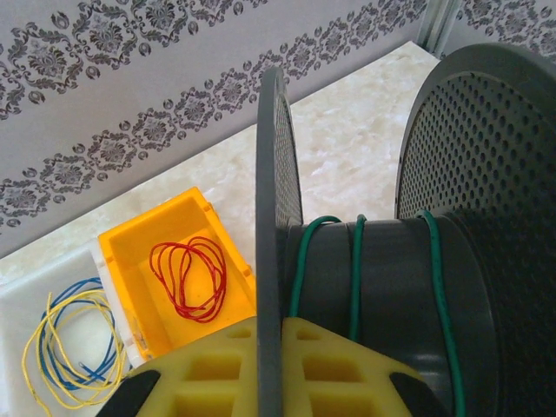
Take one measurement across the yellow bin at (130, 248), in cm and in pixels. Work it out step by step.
True span ≈ 13.4 cm
Edges: (108, 301), (235, 246)
Span in the image = √((235 − 108)² + (301 − 246)²) = 138 px
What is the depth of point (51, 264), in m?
0.35
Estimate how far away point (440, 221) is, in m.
0.12
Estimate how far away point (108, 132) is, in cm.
41.4
